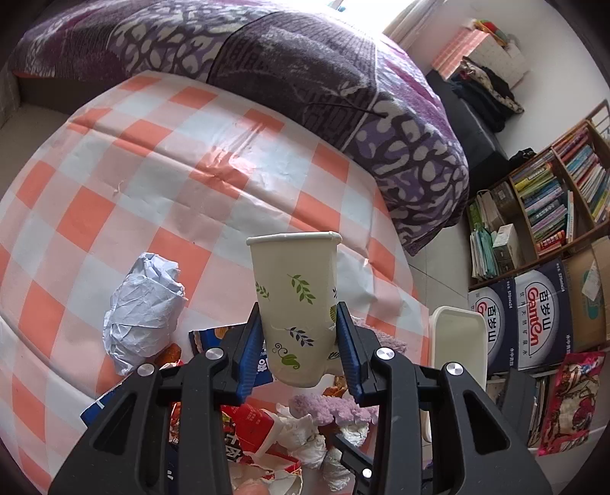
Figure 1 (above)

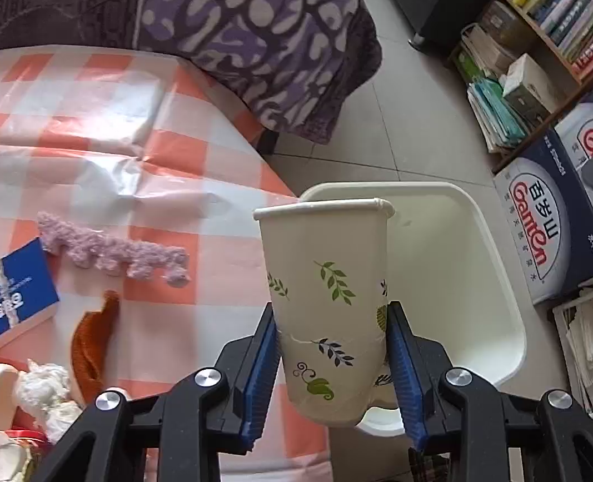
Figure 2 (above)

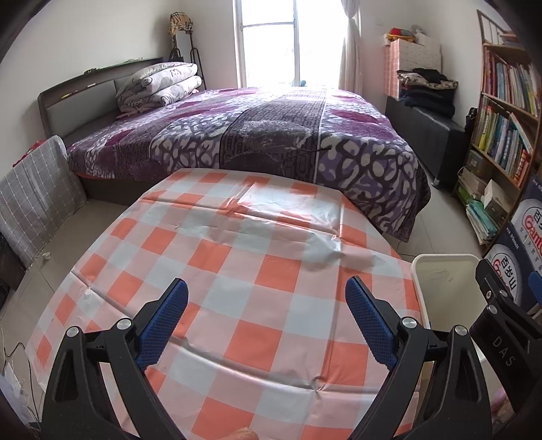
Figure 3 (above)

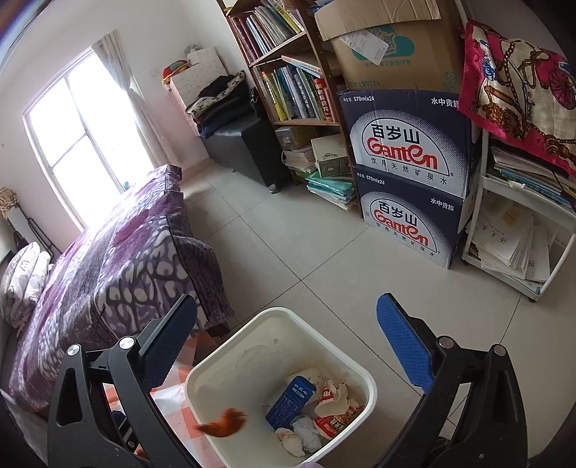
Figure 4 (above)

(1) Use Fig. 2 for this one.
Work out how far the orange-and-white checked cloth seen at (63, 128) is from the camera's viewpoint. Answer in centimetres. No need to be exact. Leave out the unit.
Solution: 25
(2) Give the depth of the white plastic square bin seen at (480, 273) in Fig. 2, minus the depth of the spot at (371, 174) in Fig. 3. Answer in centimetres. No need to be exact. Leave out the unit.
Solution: -10
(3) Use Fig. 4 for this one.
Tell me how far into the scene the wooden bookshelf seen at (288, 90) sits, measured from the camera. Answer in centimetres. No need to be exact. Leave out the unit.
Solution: 77
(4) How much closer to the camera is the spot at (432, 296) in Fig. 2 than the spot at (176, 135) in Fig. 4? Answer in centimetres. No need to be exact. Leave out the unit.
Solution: 152
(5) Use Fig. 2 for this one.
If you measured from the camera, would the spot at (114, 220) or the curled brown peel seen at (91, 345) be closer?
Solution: curled brown peel seen at (91, 345)
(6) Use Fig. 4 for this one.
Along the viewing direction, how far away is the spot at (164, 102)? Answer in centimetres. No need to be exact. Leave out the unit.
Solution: 172
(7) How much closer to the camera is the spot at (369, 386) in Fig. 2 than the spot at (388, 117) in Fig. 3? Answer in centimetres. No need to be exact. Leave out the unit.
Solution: 166
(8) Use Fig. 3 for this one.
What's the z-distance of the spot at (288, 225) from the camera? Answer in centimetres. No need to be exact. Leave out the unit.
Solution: 35
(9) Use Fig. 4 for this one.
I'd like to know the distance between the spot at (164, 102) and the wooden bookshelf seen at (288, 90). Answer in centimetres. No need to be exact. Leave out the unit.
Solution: 177
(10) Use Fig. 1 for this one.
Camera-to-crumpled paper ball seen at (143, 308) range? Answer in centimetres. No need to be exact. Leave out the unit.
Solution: 13
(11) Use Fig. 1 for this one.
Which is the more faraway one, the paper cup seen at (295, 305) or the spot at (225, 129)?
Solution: spot at (225, 129)
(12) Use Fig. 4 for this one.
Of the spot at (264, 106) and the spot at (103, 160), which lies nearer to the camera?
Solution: spot at (264, 106)
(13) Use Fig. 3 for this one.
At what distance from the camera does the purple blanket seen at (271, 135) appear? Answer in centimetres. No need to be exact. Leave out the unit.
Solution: 50
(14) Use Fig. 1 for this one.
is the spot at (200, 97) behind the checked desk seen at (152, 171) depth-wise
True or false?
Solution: True.
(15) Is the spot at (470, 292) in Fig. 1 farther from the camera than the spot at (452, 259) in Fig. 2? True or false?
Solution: True.
